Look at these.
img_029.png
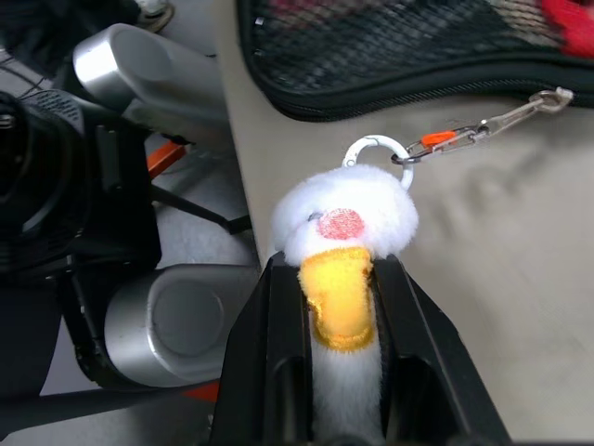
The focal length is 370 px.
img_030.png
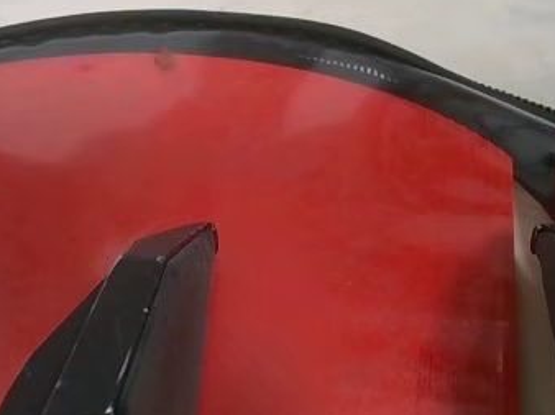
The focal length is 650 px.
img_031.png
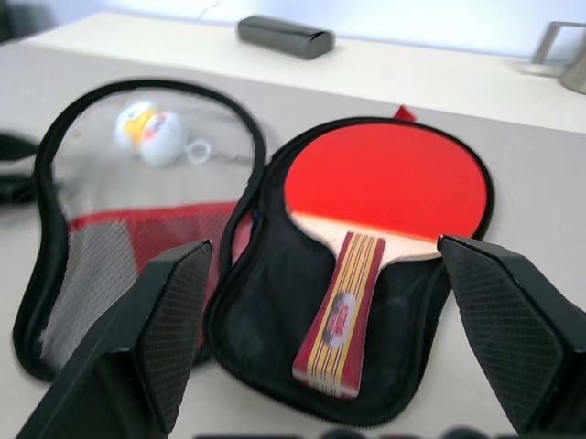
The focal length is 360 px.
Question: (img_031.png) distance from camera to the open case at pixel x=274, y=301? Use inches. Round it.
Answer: 8 inches

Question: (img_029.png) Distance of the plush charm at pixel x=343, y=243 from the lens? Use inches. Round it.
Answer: 3 inches

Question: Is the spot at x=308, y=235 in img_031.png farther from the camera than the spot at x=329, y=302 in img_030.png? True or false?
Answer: true

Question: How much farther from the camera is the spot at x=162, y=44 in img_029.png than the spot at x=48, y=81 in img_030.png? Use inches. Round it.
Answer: 8 inches

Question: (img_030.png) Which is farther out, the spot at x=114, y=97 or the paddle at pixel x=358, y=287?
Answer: the spot at x=114, y=97

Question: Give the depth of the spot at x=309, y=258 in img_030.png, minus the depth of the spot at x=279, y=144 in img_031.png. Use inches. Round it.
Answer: -10 inches

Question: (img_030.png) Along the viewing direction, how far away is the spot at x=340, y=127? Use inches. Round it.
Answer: 5 inches

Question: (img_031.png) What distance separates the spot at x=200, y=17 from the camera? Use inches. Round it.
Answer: 29 inches

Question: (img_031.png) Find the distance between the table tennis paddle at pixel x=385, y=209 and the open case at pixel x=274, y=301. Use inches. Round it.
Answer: 4 inches

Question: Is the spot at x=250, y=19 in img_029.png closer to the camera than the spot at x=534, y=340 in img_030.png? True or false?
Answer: false

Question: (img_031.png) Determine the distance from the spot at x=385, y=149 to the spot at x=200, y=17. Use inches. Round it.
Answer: 24 inches

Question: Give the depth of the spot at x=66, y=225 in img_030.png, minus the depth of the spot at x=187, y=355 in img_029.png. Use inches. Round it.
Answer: -5 inches

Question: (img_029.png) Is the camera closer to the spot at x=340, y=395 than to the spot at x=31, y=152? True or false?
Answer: true

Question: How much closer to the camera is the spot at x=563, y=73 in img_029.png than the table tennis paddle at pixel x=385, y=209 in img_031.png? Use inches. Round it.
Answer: 5 inches

